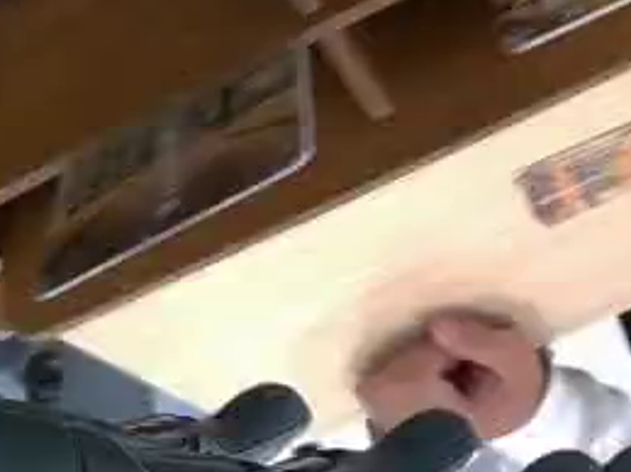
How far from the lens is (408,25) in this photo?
0.23 m

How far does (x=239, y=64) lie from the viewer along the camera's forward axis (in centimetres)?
20.7

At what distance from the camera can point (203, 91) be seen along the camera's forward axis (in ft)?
0.68

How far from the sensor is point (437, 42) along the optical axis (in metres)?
0.22

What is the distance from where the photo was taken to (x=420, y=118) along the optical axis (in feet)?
0.70

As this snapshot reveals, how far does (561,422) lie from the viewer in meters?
0.68

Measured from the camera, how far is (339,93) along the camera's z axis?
0.736 feet

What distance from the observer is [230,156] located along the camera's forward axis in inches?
7.38

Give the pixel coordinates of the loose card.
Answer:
(607,159)
